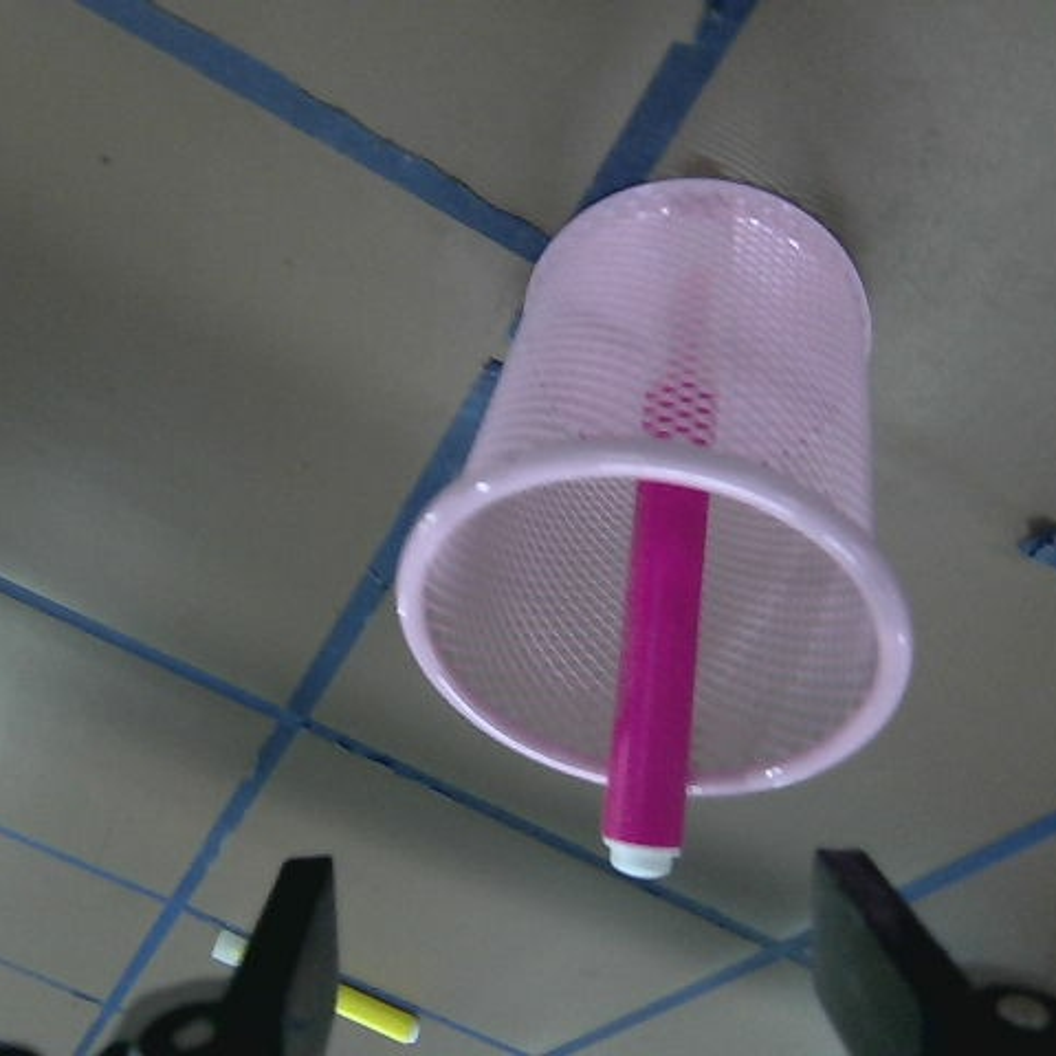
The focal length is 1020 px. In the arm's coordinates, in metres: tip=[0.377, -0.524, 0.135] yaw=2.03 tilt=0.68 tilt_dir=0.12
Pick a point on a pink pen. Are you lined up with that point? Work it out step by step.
Pink pen: pixel (665, 663)
Going straight down, the gripper lands at: (609, 733)
Offset right in the picture ≈ 0.008 m
Offset up in the picture ≈ 0.008 m
Picture right, in the arm's axes = (cos(yaw), sin(yaw)) = (cos(2.03), sin(2.03)) = (-0.443, 0.896)
Picture up, in the arm's axes = (-sin(yaw), cos(yaw)) = (-0.896, -0.443)
Move = offset right × picture right + offset up × picture up = 0.008 × (-0.443, 0.896) + 0.008 × (-0.896, -0.443) = (-0.011, 0.004) m
Goal = tip + move = (0.377, -0.524) + (-0.011, 0.004) = (0.366, -0.520) m
Distance to move = √((-0.011)² + 0.004²) = 0.012 m
Lined up (within 0.02 m)? 0.012 < 0.02, so yes
